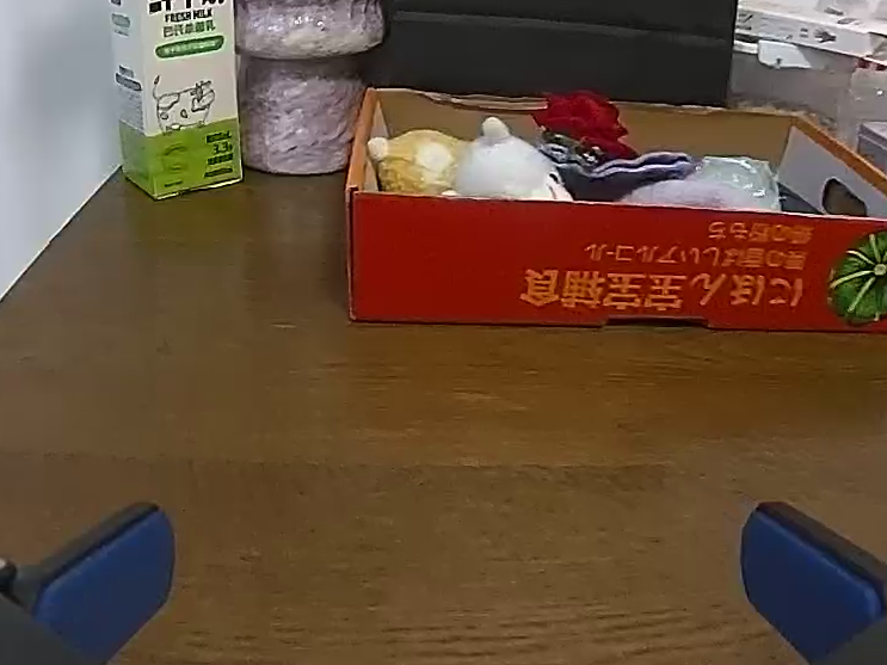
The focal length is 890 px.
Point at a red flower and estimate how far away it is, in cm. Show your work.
Position in the image: (584, 117)
Endpoints: (545, 100), (627, 139)
Apparent span = √((627 - 545)² + (139 - 100)²) = 91 px
Actual span ≈ 5.0 cm
Distance from the camera = focal length · actual span / apparent span = 890 · 5.0 / 91 = 48.9 cm
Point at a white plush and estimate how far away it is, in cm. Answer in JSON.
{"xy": [506, 171], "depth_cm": 43.5}
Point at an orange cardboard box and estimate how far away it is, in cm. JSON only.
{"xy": [632, 278], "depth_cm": 45.5}
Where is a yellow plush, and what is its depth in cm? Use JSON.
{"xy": [417, 159], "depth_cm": 49.9}
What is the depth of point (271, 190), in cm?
64.1
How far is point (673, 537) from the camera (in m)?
0.321
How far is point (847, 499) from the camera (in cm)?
34.2
